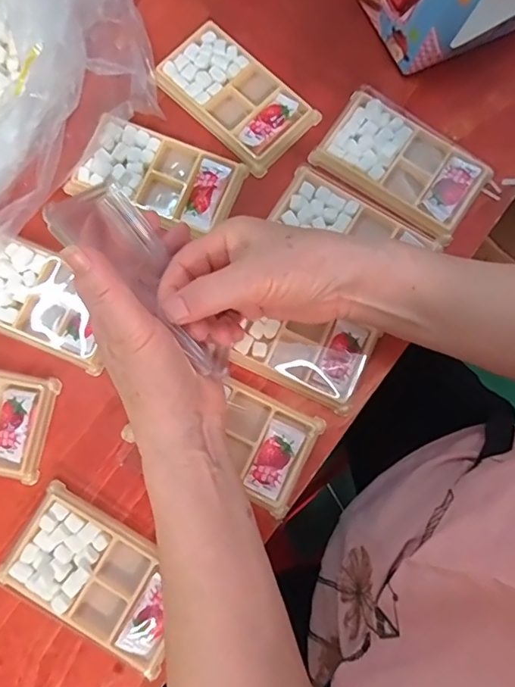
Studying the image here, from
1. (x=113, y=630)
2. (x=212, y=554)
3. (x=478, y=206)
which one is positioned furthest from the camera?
(x=478, y=206)

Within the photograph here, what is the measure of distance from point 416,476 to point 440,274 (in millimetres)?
195

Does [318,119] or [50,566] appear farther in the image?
[318,119]

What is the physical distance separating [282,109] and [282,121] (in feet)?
0.035

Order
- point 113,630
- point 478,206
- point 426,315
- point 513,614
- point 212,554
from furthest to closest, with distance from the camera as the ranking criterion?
point 478,206 > point 113,630 > point 426,315 > point 212,554 > point 513,614

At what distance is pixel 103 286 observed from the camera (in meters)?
0.263

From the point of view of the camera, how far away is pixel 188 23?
45.7cm

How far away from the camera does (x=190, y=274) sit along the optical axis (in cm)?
31.2

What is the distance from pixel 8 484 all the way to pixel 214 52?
15.77 inches

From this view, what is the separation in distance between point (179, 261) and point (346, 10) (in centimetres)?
32.8

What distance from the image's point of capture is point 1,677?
1.185 ft

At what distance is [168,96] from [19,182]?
153 mm

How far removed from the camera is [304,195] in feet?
1.375

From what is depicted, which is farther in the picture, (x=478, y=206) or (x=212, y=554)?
(x=478, y=206)

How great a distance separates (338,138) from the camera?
0.427 m

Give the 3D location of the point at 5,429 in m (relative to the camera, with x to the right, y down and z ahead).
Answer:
(-0.195, 0.066, 0.382)

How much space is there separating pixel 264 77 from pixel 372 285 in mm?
248

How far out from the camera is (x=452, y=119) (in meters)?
0.441

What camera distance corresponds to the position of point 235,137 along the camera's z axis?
42.4 cm

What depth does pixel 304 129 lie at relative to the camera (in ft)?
1.437

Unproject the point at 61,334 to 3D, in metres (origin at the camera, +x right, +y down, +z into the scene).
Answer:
(-0.160, -0.007, 0.404)

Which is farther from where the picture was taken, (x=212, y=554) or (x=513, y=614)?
(x=212, y=554)

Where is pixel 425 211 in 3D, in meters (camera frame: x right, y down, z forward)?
(0.140, -0.110, 0.418)
